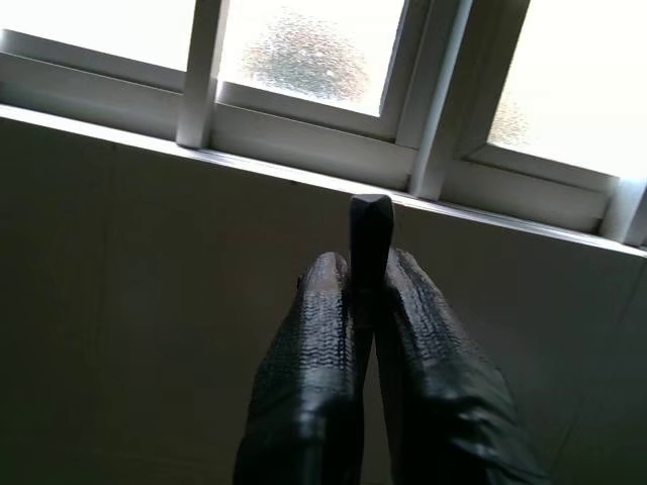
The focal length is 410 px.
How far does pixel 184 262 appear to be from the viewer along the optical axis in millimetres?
293

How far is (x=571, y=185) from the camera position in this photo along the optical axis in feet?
1.295

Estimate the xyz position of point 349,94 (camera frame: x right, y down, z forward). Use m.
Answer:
(0.024, -0.130, 0.374)

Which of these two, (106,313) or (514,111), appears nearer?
(106,313)

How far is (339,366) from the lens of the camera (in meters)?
0.061

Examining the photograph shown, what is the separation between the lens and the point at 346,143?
1.209ft

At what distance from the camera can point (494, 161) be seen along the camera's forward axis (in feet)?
1.255

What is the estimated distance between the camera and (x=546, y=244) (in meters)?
0.311

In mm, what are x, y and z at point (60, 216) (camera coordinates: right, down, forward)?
(-182, -14, 282)

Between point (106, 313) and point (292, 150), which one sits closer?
point (106, 313)

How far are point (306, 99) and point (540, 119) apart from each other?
0.222m

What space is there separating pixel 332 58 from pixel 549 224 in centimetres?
26.0

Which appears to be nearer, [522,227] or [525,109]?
[522,227]

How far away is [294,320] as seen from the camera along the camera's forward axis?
7.1 cm

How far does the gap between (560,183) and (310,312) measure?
40.0 centimetres

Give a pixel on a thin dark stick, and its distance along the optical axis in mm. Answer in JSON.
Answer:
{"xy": [370, 243], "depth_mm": 80}

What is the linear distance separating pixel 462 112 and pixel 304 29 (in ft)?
0.513

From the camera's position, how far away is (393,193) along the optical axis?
355 millimetres
